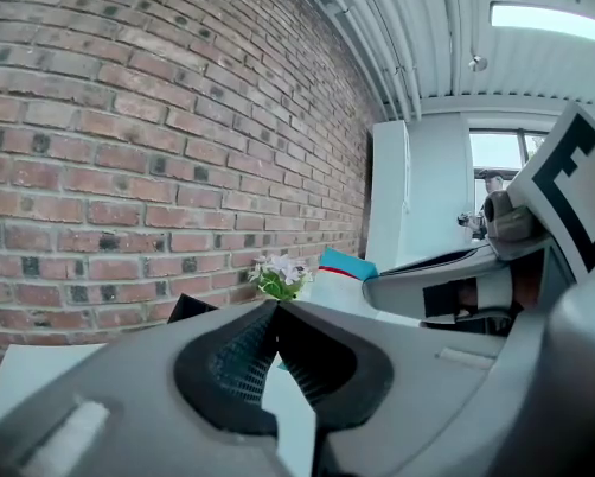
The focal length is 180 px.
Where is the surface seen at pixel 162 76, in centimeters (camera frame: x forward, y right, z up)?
(23.2, -29.2, 35.8)

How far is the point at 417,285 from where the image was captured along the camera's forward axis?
4.15 inches

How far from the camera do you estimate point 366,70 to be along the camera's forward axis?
1.23m

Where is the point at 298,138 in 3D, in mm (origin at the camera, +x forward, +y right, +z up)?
(638, 10, 392)

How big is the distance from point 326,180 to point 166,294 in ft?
2.63

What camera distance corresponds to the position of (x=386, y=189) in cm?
124.8

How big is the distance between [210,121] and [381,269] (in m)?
1.38

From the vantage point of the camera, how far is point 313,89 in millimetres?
670

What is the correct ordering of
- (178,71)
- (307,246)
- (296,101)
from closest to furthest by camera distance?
(178,71), (296,101), (307,246)

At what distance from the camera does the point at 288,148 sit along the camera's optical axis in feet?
1.99

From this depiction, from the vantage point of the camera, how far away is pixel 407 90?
4.711ft

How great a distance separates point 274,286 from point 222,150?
408 millimetres

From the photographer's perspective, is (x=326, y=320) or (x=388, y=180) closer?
(x=326, y=320)

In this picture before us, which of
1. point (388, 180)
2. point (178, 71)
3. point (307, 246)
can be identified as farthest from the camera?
point (388, 180)

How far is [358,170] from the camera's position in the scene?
1.22 meters

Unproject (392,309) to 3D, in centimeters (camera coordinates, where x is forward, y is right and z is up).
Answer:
(12.6, 7.1, -5.3)

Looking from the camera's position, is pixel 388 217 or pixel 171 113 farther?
pixel 388 217

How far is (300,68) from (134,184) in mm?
791

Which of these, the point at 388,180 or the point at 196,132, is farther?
the point at 388,180

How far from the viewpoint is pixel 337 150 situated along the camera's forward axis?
916 millimetres

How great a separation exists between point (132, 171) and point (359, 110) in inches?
58.41

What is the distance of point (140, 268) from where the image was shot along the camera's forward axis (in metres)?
0.30

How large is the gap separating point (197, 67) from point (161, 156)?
25.9 centimetres
